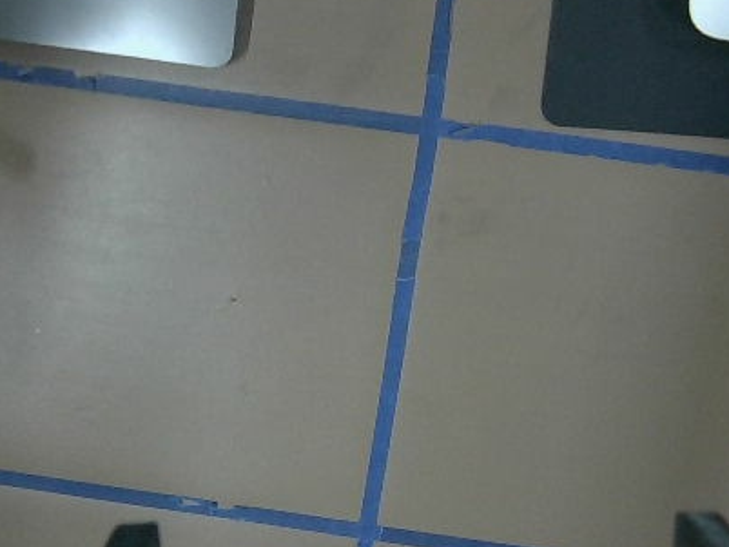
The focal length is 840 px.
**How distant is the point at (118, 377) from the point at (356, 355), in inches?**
5.4

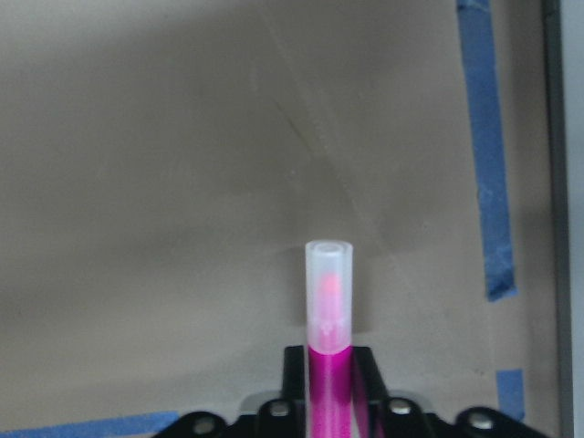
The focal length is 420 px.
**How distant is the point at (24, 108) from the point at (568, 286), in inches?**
7.8

